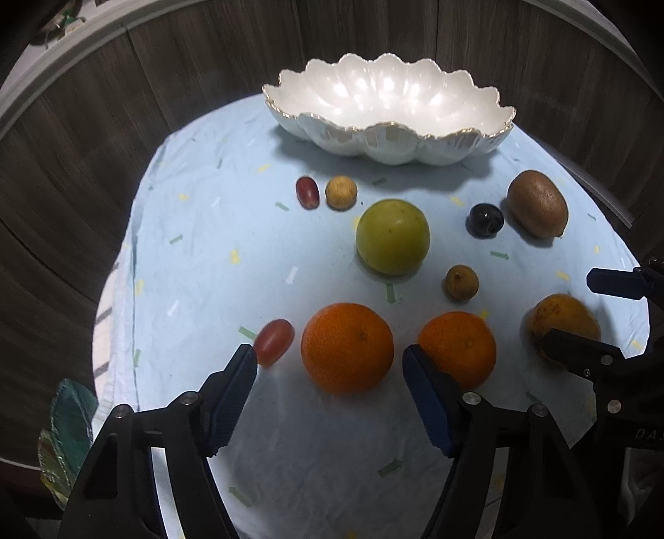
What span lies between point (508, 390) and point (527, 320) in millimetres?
53

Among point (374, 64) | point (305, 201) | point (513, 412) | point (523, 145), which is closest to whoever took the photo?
point (513, 412)

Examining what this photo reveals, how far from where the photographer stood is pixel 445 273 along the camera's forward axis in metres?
0.163

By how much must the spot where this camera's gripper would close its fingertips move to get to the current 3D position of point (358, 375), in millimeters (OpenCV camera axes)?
(13, 6, -23)

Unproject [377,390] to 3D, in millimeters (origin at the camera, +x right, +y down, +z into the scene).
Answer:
(27, 60, 130)

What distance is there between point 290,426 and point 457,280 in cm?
13.0

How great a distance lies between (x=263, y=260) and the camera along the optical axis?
181 millimetres

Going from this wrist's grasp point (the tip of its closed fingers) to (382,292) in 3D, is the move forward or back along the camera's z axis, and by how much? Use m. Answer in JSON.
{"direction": "forward", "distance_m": 0.030}

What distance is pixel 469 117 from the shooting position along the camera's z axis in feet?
0.787

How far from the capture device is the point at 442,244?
175mm

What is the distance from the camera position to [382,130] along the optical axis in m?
0.152

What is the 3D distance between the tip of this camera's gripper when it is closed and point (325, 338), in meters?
0.021

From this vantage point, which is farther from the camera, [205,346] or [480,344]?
[205,346]

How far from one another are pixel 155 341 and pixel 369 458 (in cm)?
16.3

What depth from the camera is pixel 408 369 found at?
10.7 cm

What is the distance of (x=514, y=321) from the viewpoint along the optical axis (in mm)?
139

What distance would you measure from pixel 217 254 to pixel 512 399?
23.3cm

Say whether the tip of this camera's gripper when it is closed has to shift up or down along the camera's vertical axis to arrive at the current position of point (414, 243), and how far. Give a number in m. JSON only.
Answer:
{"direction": "up", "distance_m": 0.057}

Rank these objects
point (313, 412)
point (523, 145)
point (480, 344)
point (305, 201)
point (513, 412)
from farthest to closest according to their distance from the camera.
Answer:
point (523, 145) > point (305, 201) > point (313, 412) > point (480, 344) > point (513, 412)

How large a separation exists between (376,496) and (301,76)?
43.0cm

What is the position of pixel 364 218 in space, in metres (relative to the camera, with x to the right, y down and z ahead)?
(0.022, -0.039, 0.149)

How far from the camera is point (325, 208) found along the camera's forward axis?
0.204 m

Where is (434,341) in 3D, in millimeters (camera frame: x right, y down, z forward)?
(51, 29, 114)

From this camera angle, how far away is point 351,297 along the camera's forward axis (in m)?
0.161

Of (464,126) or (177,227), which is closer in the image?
(177,227)

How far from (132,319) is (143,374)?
0.166ft

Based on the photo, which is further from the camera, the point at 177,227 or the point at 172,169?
the point at 172,169
